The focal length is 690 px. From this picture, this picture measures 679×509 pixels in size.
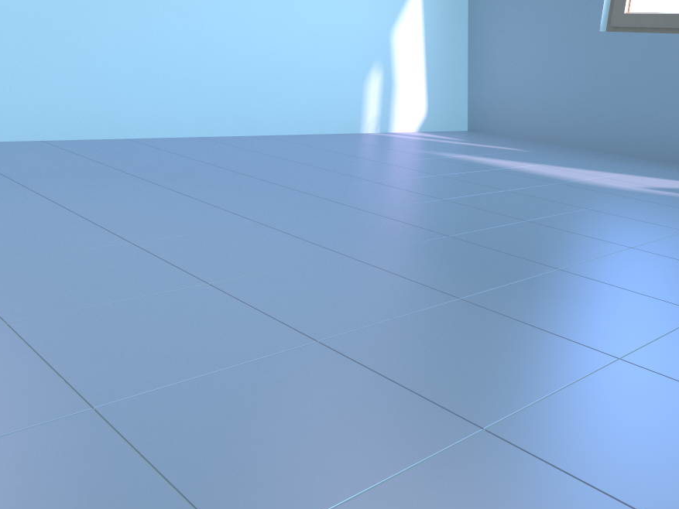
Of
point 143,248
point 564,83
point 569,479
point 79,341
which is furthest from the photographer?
point 564,83

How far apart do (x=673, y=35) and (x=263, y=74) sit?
2.30 metres

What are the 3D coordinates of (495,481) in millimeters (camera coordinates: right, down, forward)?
(186, 270, 817)

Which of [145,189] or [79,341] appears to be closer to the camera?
[79,341]

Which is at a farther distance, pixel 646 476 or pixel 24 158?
pixel 24 158

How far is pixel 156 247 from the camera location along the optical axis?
5.42ft

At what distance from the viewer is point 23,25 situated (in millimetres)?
2980

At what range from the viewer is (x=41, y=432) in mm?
867

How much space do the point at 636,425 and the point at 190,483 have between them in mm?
614

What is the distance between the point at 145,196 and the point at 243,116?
167cm

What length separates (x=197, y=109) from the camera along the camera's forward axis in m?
3.58

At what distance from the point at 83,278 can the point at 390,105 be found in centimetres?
326

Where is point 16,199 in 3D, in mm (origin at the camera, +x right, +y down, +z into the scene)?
(-944, -162, 2038)

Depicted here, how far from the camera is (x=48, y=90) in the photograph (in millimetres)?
3111

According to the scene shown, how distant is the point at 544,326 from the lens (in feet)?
4.30

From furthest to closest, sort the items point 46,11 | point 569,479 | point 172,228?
point 46,11
point 172,228
point 569,479

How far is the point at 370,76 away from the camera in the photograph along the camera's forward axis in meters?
4.23

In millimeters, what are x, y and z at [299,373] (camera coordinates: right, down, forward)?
(-62, 182, 1062)

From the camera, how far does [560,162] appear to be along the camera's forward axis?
3584 millimetres

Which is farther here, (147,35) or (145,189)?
(147,35)

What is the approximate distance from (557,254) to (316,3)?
8.57 ft

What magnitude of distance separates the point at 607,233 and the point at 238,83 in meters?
2.27

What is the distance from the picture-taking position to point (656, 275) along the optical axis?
168 centimetres
